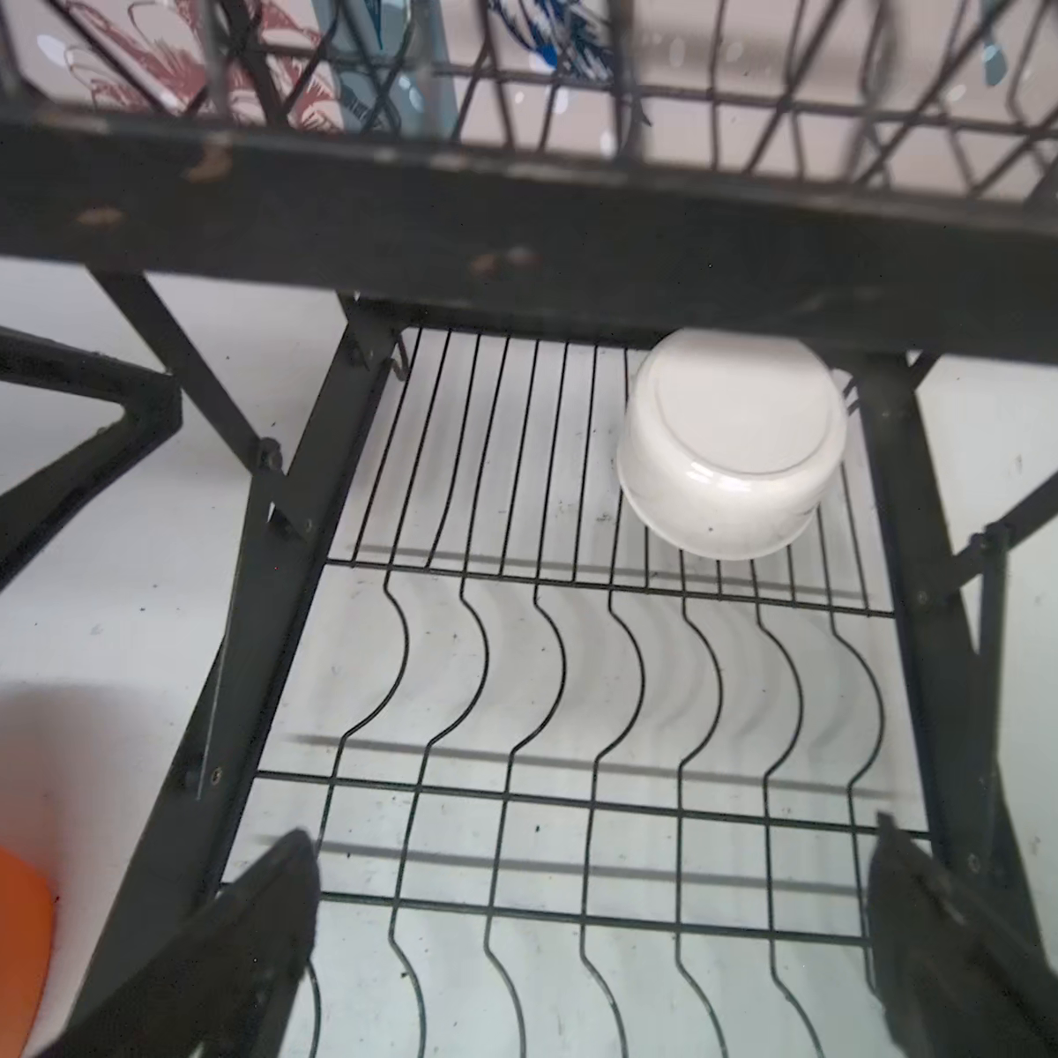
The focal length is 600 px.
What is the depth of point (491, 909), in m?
0.23
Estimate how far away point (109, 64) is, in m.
0.41
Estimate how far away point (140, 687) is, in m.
0.28
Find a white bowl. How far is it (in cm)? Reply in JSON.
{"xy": [733, 450], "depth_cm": 26.0}
